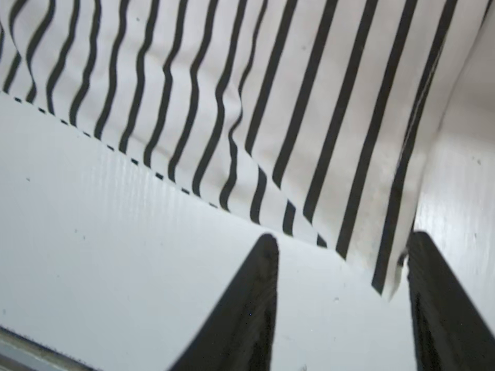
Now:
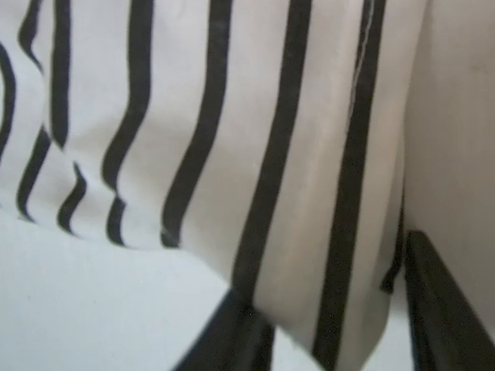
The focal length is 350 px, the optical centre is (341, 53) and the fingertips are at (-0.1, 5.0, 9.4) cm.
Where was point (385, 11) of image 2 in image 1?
[422, 116]
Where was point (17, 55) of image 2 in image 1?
[207, 96]
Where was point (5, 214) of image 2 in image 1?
[173, 187]
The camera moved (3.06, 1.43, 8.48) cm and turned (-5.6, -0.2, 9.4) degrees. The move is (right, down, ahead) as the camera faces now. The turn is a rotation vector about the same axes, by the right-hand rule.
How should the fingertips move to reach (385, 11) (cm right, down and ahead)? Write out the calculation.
In image 1: (422, 116)
Lens distortion: small, but non-square pixels can throw off triangulation
Depth by eye ≈ 8.8 cm
Right of the camera = (x - centre x) × depth / focal length = (385 - 341) × 8.8 / 350 = 1.1 cm
Down from the camera = (y - centre y) × depth / focal length = (11 - 53) × 8.8 / 350 = -1.1 cm
From the fingertips = (right, down, depth) - fingertips = (1.1, -1.1, 8.8) - (-0.1, 5.0, 9.4) = (1.2, -6.1, -0.6) cm
Between the fingers? no
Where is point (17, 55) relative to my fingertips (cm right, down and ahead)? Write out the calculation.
In image 1: (207, 96)
Lens distortion: small
With the camera's turn undone = (207, 96) rotated by (5.6, 0.2, -9.4) degrees = (216, 83)
Parallax in x = 216 - 17 = 199 px
Pixels from centre = 216 - 341 = -125 px
Depth = (focal length × move right - pixels from centre × move ahead) / parallax = (350 × 3.06 - (-125) × 8.48) / 199 = (1071 - (-1060)) / 199 = 2131 / 199 = 10.7 cm
Right of the camera = (x - centre x) × depth / focal length = (17 - 341) × 10.7 / 350 = -9.9 cm
Down from the camera = (y - centre y) × depth / focal length = (55 - 53) × 10.7 / 350 = 0.1 cm
From the fingertips = (right, down, depth) - fingertips = (-9.9, 0.1, 10.7) - (-0.1, 5.0, 9.4) = (-9.8, -4.9, 1.3) cm
Between the fingers? no
